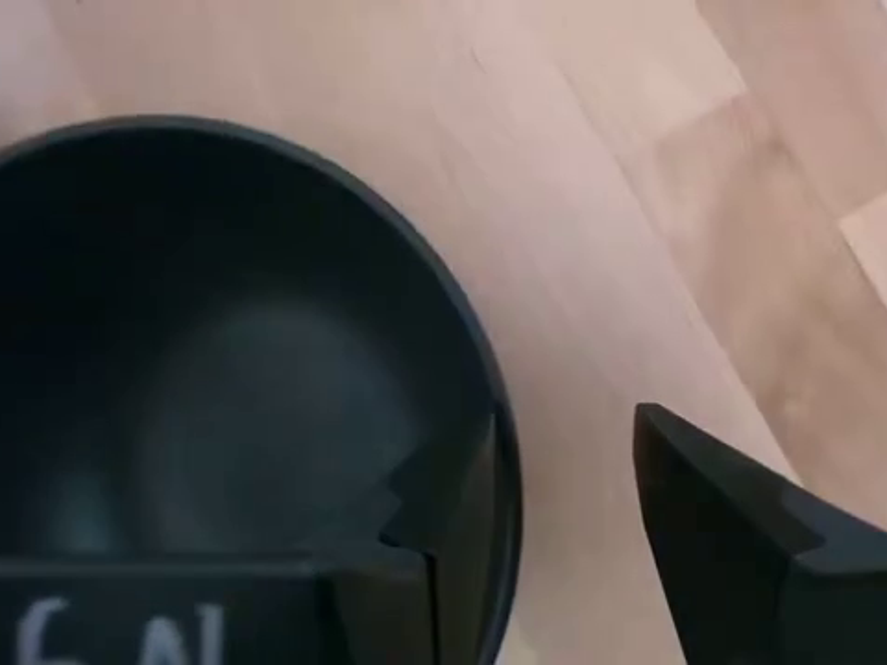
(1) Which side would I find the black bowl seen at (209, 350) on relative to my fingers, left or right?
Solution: left
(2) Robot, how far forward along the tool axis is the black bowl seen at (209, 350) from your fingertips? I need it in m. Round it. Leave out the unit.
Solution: 0.05
